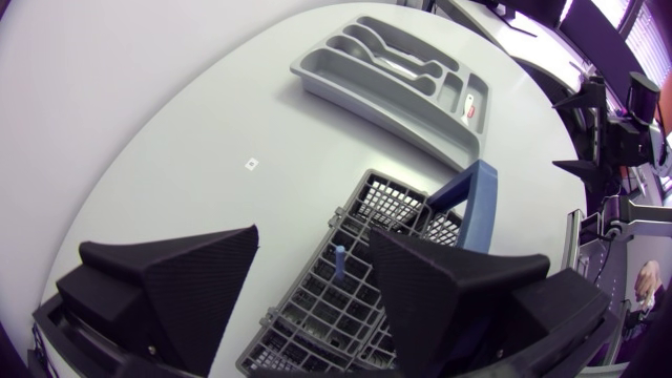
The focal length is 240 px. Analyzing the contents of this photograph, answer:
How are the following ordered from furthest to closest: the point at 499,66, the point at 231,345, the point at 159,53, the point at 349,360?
the point at 499,66 → the point at 159,53 → the point at 231,345 → the point at 349,360

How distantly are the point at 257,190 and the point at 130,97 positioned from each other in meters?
0.33

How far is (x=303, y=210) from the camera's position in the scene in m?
0.32

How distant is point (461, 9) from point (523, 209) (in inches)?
37.36

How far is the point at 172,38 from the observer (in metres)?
0.34

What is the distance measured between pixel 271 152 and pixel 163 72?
301 millimetres

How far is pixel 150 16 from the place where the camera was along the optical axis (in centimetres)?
26.7

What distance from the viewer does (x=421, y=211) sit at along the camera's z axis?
0.659 feet

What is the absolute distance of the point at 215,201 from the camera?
12.61 inches

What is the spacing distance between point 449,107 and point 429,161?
0.14 metres

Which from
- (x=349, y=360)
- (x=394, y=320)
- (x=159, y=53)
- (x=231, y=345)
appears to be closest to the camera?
(x=394, y=320)

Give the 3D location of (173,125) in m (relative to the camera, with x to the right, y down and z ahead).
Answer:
(-0.288, -0.087, 0.379)

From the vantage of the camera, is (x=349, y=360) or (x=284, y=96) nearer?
(x=349, y=360)

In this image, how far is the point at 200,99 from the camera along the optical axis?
0.41 m

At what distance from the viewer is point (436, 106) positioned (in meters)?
0.36

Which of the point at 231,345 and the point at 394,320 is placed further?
the point at 231,345

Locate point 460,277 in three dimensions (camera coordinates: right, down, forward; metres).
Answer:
(0.029, 0.023, 0.042)

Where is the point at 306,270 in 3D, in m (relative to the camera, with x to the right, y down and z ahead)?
(-0.016, 0.077, 0.174)

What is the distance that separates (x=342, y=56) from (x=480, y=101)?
32.4cm

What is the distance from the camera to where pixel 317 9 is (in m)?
0.59

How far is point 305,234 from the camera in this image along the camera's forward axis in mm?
306

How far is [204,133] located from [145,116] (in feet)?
0.58

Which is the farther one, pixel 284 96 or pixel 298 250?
pixel 284 96
